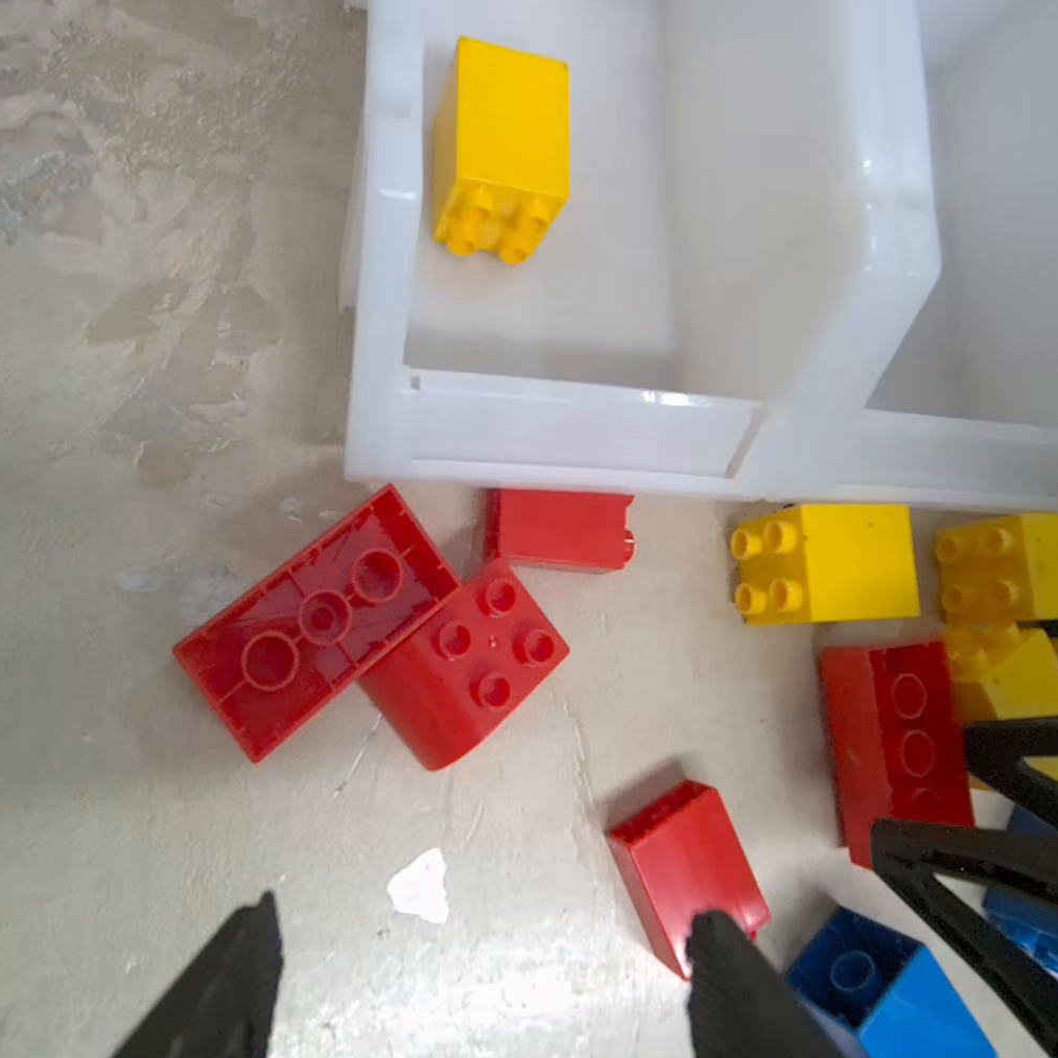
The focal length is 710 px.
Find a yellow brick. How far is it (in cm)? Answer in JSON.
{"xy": [829, 560], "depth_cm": 20.2}
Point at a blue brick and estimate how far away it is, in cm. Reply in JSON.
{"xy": [864, 975], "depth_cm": 20.7}
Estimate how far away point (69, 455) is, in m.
0.181
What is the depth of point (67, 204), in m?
0.189
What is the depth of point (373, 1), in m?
0.138
